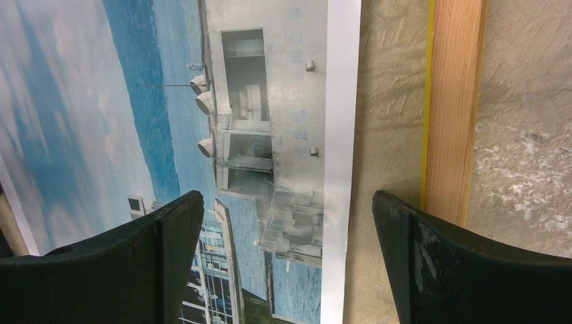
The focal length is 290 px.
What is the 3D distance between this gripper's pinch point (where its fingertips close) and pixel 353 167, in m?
0.037

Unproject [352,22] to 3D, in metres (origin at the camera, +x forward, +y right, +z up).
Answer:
(0.125, 0.026, 0.062)

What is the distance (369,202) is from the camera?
154mm

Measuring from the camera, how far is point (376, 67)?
132 millimetres

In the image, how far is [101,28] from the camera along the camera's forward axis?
0.551 ft

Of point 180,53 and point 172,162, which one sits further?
point 172,162

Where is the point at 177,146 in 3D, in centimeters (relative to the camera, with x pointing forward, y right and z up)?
(17.8, -6.9, 1.3)

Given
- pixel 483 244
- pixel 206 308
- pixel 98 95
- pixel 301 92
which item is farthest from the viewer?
pixel 206 308

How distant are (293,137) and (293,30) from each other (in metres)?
0.051

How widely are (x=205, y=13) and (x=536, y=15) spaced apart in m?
0.142

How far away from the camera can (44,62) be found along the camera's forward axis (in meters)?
0.191

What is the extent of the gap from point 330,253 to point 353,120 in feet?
0.251

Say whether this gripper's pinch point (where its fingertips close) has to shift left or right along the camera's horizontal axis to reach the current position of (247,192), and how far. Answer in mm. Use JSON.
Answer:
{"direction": "left", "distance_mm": 24}

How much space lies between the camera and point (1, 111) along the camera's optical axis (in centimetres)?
22.1

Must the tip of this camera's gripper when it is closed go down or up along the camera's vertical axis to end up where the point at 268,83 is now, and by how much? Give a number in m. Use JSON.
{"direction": "up", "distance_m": 0.057}

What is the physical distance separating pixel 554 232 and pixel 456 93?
0.256 feet

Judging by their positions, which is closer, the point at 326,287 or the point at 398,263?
the point at 398,263

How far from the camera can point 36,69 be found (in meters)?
0.195

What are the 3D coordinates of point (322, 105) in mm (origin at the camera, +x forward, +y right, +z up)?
(141, 15, 29)

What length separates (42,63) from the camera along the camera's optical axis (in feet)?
0.628

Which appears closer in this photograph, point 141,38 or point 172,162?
point 141,38

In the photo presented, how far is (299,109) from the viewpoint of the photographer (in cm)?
14.5

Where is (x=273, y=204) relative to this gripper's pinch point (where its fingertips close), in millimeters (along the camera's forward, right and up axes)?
(19, -9, -6)

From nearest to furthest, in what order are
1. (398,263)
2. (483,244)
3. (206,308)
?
(483,244)
(398,263)
(206,308)

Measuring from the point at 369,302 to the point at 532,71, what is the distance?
0.141m

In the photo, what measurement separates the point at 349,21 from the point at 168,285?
0.128 m

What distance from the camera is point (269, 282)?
0.188 metres
